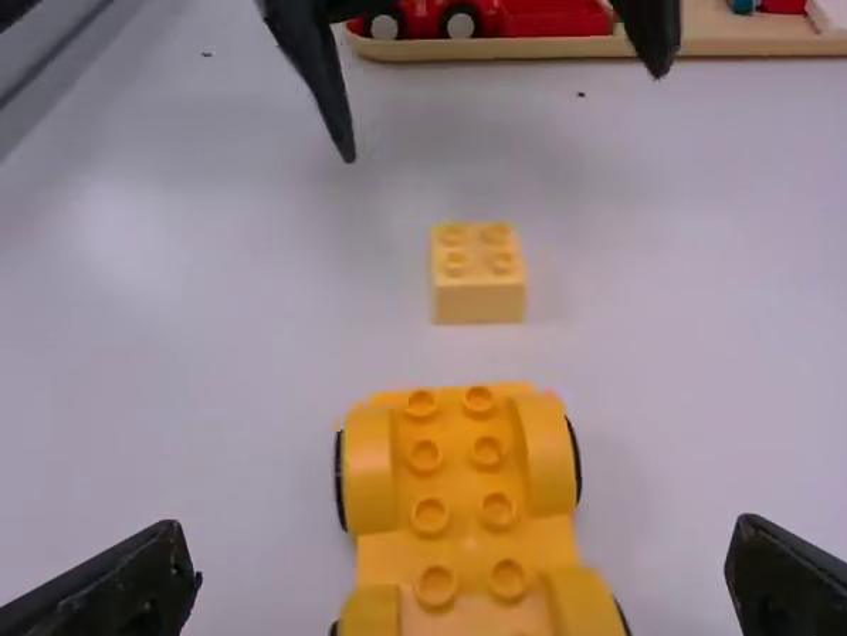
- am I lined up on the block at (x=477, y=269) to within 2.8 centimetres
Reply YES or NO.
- YES
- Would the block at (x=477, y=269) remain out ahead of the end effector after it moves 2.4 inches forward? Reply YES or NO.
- YES
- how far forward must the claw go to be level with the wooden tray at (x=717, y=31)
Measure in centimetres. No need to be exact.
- 37 centimetres or so.
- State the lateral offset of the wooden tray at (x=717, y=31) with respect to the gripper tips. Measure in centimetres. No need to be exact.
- Roughly 18 centimetres to the right.
